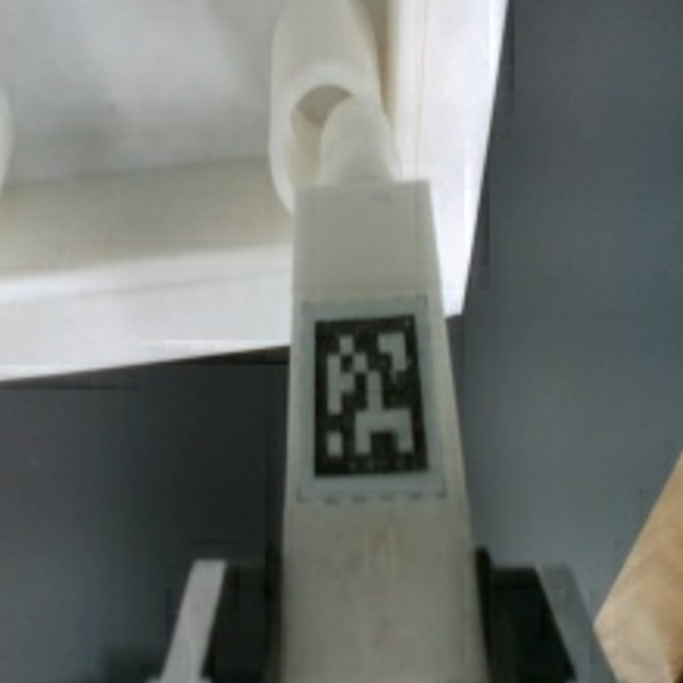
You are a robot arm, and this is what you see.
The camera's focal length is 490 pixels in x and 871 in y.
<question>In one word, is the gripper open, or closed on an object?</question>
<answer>Closed</answer>
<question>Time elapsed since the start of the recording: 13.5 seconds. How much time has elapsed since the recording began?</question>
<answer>13.5 seconds</answer>
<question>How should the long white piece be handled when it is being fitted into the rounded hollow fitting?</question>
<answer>Hold firmly and align carefully.</answer>
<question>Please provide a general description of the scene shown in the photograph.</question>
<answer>A long white piece bearing a black-and-white square-patterned marker extends from between dark gripper fingers toward a white panel with raised edges. The far end of the piece meets a rounded, hollow fitting near the panel's corner. The surface beneath is dark grey, and a tan object is partly visible at the right edge.</answer>
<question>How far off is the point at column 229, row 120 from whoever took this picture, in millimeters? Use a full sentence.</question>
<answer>The camera sees the point at column 229, row 120 at a depth of 162 mm.</answer>
